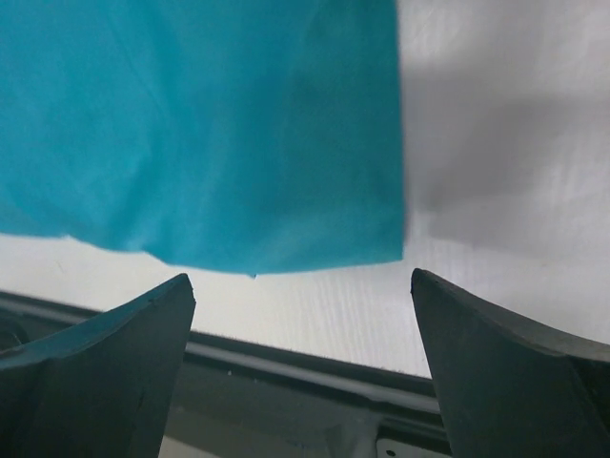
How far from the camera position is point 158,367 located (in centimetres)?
11.2

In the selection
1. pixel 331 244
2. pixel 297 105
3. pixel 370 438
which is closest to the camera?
pixel 297 105

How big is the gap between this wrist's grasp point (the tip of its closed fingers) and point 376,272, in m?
0.053

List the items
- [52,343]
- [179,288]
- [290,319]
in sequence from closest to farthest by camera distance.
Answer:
1. [52,343]
2. [179,288]
3. [290,319]

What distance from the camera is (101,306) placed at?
1.065ft

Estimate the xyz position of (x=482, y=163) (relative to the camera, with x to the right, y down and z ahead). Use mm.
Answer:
(68, -27, 143)

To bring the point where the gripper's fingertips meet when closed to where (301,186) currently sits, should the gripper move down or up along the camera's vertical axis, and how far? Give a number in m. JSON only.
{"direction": "up", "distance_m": 0.040}

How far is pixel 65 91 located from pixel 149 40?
0.238 ft

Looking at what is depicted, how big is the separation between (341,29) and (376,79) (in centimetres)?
2.2

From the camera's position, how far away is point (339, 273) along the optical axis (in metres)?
0.198

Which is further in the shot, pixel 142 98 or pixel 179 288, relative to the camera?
pixel 142 98

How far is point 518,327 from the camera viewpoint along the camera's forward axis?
0.086 meters

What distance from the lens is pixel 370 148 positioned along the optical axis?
0.508 feet

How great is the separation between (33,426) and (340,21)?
145mm

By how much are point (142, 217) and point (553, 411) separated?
22.4 centimetres

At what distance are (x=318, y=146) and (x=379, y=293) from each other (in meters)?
0.082

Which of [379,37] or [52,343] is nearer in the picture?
[52,343]

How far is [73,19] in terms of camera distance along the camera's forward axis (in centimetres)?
18.0

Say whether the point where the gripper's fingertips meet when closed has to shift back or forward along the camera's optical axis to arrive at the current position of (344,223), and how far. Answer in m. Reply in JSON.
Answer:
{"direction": "forward", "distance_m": 0.027}

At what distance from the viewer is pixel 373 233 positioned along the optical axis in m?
0.174

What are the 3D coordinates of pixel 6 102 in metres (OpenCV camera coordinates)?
(-0.186, -0.082, 0.229)

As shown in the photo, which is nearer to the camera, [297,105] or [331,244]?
[297,105]

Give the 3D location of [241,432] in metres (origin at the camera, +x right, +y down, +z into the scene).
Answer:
(-0.057, 0.174, 0.324)

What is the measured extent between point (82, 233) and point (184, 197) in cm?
11.7

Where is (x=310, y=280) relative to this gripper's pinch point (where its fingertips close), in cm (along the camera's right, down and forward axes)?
(0.4, 0.8, 6.0)

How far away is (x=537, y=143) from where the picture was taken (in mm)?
133

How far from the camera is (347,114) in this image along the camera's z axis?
15.2 cm
